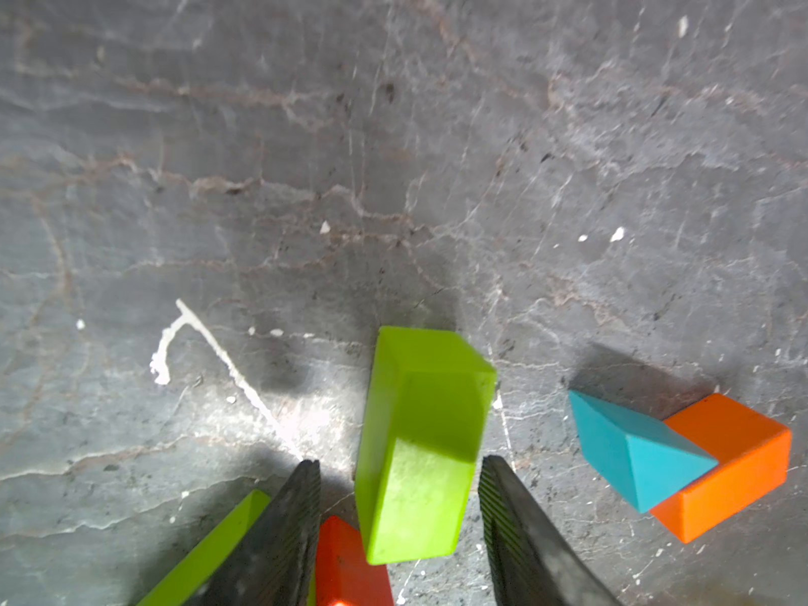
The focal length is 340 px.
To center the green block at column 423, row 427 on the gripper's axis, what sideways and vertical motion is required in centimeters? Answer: right by 0.6, up by 1.7
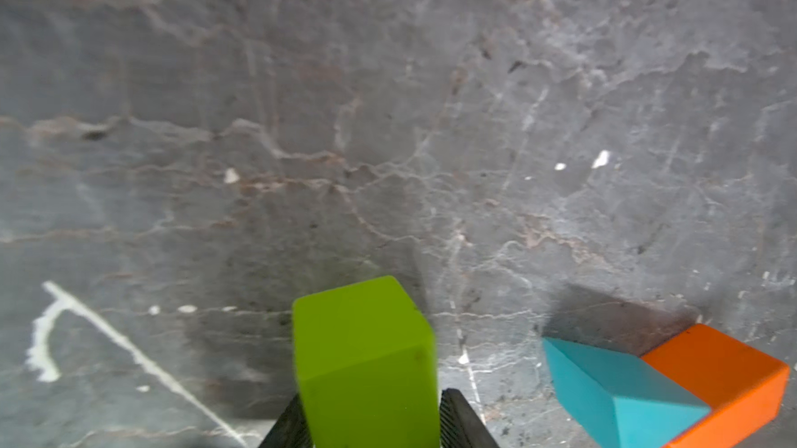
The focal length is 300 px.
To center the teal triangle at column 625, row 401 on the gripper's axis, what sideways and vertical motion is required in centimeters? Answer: right by 7.5, up by 0.7
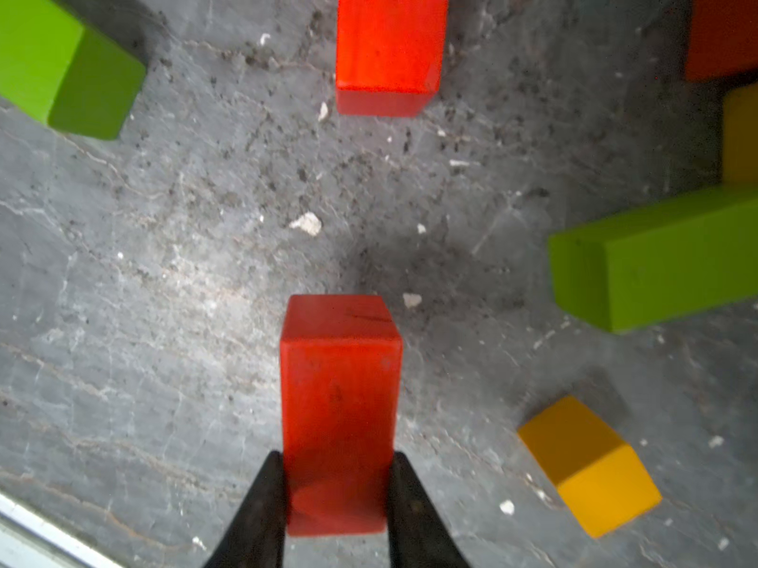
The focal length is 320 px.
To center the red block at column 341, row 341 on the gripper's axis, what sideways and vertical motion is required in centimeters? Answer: left by 0.2, up by 4.4
